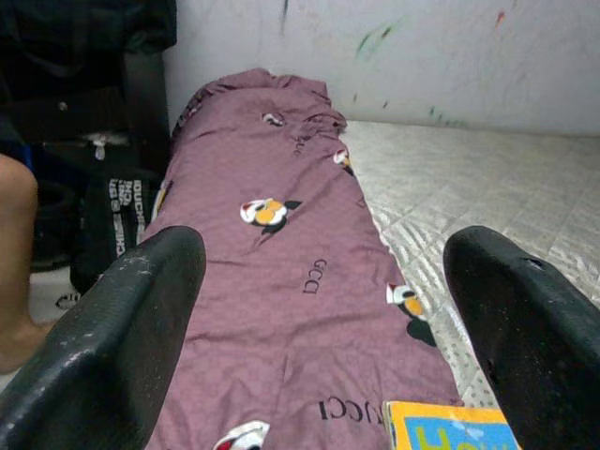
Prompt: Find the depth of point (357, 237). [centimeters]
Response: 71.7 centimeters

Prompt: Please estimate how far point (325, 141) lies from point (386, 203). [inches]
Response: 11.8 inches

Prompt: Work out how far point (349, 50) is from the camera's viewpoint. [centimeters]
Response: 127.1 centimeters

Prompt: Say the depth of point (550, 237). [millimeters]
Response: 829 millimeters

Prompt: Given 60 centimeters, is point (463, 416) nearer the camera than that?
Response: yes

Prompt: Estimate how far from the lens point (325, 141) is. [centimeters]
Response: 107.8 centimeters

